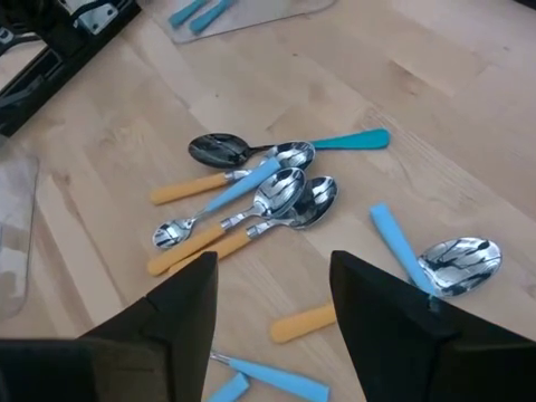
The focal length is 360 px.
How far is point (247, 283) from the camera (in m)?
0.345
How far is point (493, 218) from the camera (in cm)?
28.9
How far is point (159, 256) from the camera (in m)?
0.382
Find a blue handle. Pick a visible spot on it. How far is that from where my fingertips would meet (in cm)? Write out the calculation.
Where the fingertips would meet: at (273, 264), depth ≈ 10.9 cm
Blue handle: at (369, 140), depth ≈ 34.6 cm
Ahead = object depth - fingertip depth = 34.6 - 10.9 = 23.7 cm
Right of the fingertips ≈ 11.5 cm
Down from the fingertips ≈ -7.9 cm
Total distance = √(ahead² + right² + down²) = √(23.7² + 11.5² + (-7.9)²) = 27.5 cm
